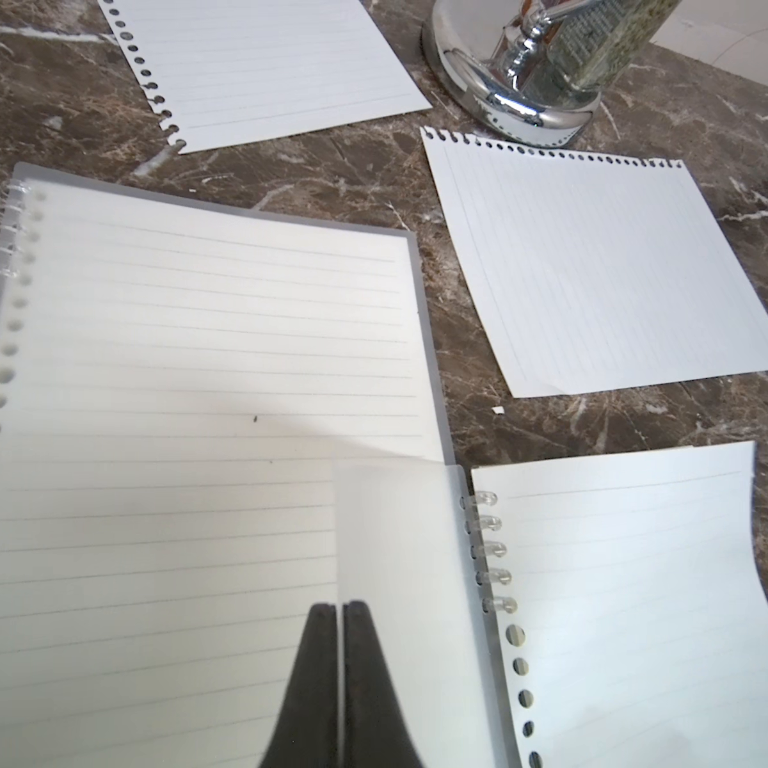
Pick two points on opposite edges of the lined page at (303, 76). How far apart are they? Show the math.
Actual size ≈ 17.6 cm
Edges: (136, 76), (409, 76)
Size in the image = 409 - 136 = 273 px
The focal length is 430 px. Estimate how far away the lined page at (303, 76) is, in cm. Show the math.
Distance = focal length * actual size / size in the image = 430 * 17.6 / 273 = 27.7 cm
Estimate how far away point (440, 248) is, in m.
0.25
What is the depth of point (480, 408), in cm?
21.4
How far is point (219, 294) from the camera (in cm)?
19.2
